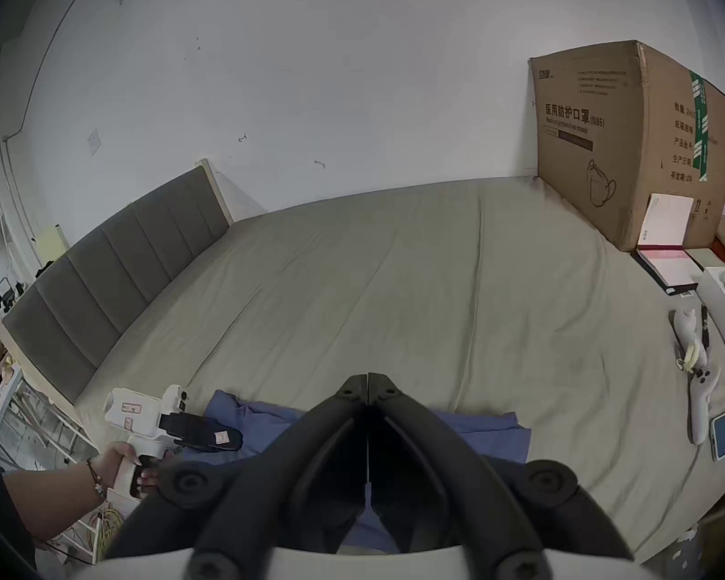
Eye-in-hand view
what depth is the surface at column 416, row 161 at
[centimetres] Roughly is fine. 93 cm.
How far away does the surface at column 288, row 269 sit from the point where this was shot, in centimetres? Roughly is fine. 66 cm.
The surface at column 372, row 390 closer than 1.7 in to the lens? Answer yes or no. No.
